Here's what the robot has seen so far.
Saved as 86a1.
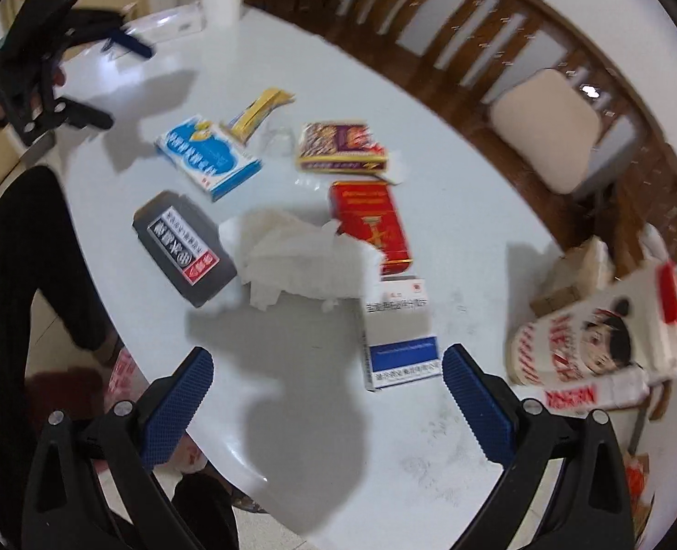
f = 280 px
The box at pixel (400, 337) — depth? about 8.4 inches
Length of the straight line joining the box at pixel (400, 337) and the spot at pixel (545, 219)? about 32.9 inches
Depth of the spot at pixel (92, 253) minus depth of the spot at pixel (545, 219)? about -20.7 inches
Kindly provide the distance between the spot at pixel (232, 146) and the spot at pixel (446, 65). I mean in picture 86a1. about 43.0 inches
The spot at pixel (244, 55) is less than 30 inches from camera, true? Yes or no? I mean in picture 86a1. yes
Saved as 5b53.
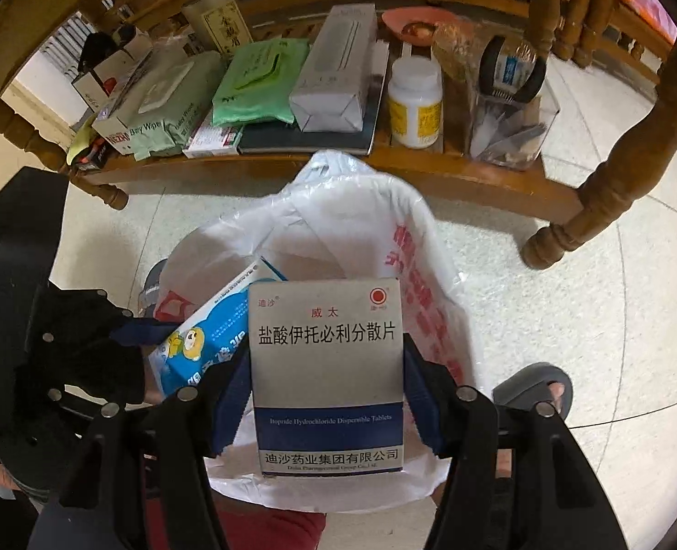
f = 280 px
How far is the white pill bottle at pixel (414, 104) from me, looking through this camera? about 7.9 inches
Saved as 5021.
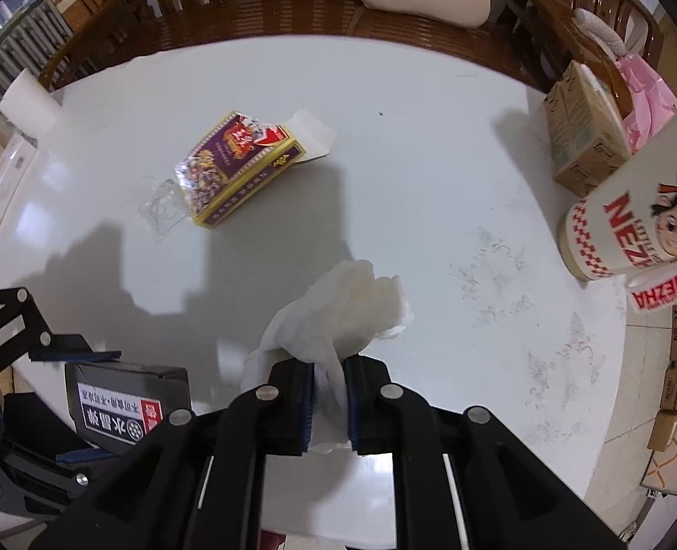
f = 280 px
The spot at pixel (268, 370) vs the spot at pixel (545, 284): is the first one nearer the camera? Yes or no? yes
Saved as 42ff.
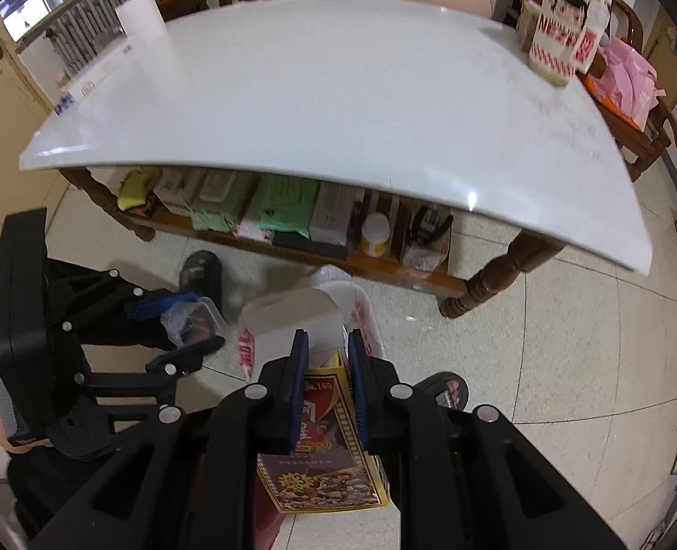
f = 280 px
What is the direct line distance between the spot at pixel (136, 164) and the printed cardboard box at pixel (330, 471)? about 12.0 inches
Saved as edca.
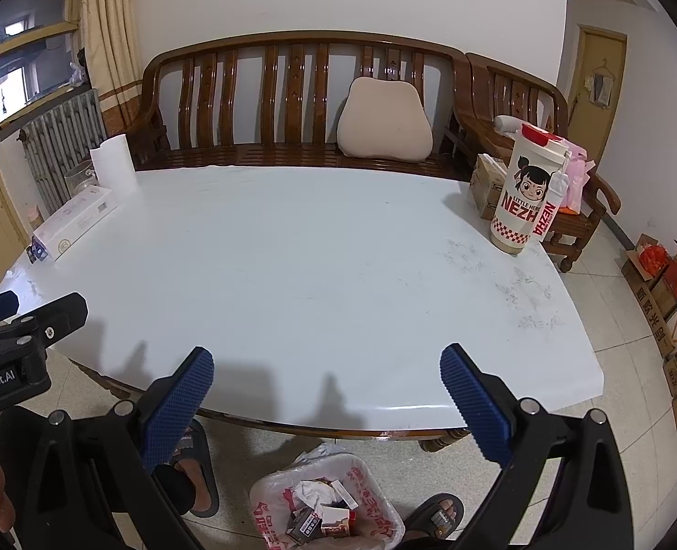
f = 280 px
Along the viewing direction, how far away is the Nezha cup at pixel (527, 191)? about 12.2 inches
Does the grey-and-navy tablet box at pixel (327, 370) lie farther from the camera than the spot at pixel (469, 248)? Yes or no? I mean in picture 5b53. no
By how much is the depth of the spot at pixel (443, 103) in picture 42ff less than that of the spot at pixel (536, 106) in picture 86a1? 17.8 inches
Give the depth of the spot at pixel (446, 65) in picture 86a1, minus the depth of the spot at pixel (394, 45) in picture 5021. 24.3 inches
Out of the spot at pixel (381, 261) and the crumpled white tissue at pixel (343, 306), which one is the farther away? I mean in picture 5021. the spot at pixel (381, 261)
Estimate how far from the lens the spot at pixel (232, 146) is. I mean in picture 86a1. about 9.4 inches
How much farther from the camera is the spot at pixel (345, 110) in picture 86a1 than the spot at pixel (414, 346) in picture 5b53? 8.5 inches
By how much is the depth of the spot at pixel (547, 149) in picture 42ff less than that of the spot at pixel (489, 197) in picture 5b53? 2.7 inches
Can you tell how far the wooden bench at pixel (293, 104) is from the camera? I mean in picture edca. about 44.7 inches
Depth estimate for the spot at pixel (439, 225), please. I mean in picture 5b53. about 16.2 inches
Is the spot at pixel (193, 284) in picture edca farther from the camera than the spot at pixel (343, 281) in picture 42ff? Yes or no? no
